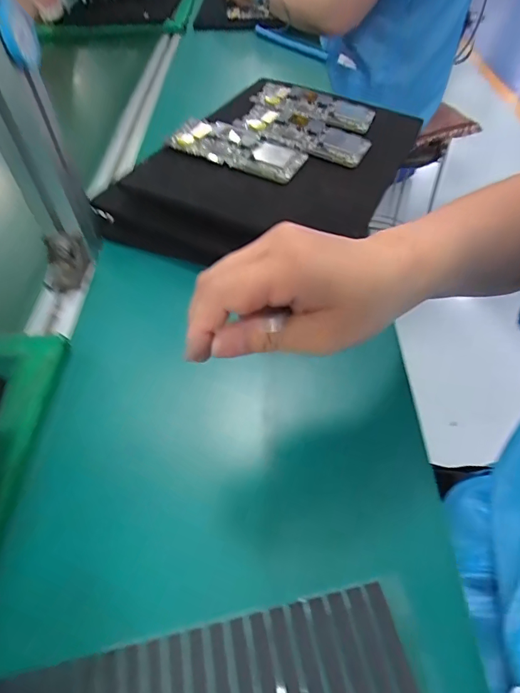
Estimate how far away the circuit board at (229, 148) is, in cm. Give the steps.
Edge pixels: (177, 130), (300, 169)
Actual span ≈ 14.6 cm
Apparent span = √((300 - 177)² + (169 - 130)²) = 129 px
Focal length ≈ 420 px
Distance from the camera = focal length × actual span / apparent span = 420 × 14.6 / 129 = 47.5 cm
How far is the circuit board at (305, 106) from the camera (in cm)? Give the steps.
Edge pixels: (261, 89), (371, 122)
Actual span ≈ 15.2 cm
Apparent span = √((371 - 261)² + (122 - 89)²) = 115 px
Distance from the camera = focal length × actual span / apparent span = 420 × 15.2 / 115 = 55.5 cm
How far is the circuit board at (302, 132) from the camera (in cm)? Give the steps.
Edge pixels: (246, 114), (364, 157)
Actual span ≈ 15.2 cm
Apparent span = √((364 - 246)² + (157 - 114)²) = 126 px
Distance from the camera = focal length × actual span / apparent span = 420 × 15.2 / 126 = 50.7 cm
